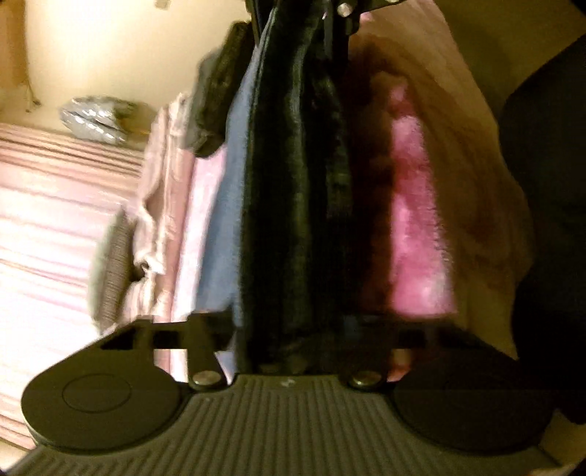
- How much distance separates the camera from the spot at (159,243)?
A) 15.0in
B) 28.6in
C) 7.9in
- B)
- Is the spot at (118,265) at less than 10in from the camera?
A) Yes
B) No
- B)
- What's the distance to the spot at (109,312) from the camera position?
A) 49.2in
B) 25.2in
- B)
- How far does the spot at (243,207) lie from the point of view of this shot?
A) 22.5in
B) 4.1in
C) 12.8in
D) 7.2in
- B)
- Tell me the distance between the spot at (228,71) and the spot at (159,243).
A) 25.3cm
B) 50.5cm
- B)
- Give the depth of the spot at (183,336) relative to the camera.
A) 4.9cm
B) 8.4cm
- B)
